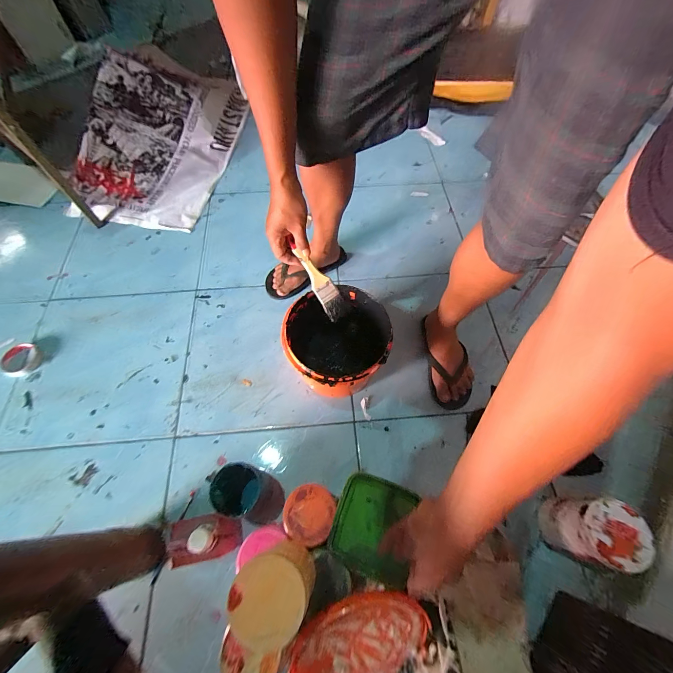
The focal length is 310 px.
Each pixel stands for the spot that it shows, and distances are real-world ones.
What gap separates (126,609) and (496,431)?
696 mm

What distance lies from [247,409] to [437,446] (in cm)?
43.3

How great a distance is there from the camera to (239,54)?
0.340 metres

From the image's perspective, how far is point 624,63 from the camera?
0.263 metres

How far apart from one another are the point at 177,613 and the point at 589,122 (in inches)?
35.07

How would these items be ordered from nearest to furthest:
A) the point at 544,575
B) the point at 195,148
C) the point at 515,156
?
the point at 515,156
the point at 544,575
the point at 195,148

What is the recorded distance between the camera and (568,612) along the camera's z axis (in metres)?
0.510

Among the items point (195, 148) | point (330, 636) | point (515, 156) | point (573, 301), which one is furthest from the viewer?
point (195, 148)

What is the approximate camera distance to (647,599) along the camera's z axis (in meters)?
0.521

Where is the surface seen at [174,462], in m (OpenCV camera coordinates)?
(-0.346, 0.269, 0.662)

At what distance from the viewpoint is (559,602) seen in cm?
53.9

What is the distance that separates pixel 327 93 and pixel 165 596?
0.844m

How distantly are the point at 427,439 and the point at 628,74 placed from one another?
615 millimetres

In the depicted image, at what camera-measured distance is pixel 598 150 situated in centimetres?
29.6

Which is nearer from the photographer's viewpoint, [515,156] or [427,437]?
[515,156]

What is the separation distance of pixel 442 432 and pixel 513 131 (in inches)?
21.91

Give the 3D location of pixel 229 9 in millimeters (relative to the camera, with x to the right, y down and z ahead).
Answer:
(-105, -324, 307)

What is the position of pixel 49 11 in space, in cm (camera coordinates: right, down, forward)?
(-111.3, -125.8, 120.4)

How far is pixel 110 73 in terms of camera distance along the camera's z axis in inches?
38.76

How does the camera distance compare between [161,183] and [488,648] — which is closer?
[488,648]

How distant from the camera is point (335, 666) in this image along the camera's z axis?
1.551ft

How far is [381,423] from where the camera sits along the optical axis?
70.4cm

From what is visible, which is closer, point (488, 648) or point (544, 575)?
point (488, 648)
